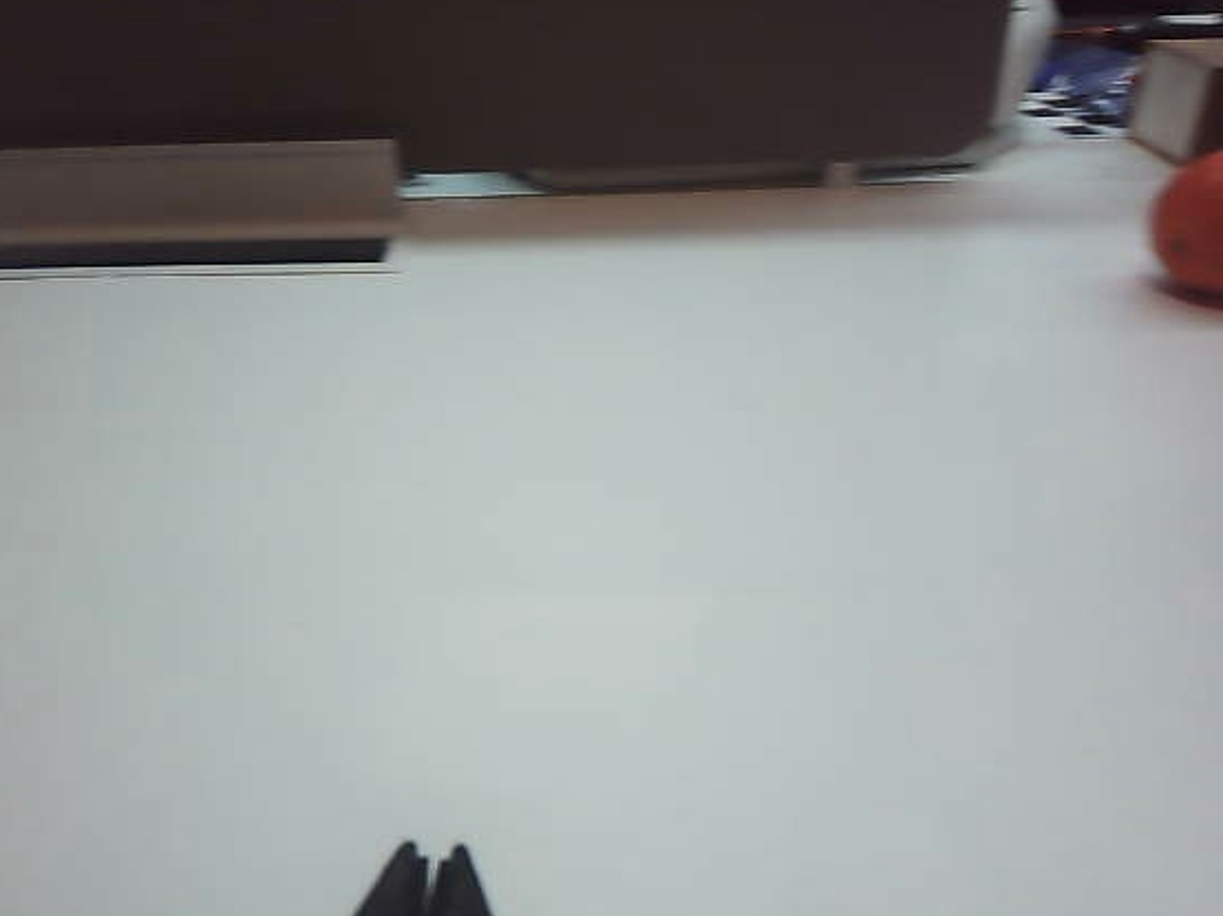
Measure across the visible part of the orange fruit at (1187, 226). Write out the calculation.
Real size ~ 6.6 cm
Endpoints: (1187, 164), (1187, 288)
Size in the image = 288 - 164 = 124 px
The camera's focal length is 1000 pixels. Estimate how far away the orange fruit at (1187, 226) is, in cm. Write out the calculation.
Depth = focal length * real size / size in the image = 1000 * 6.6 / 124 = 53.2 cm
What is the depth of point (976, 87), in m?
0.699
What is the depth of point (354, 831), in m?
0.272
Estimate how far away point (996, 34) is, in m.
0.676
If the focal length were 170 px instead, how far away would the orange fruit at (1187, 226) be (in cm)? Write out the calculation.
Depth = focal length * real size / size in the image = 170 * 6.6 / 124 = 9.0 cm
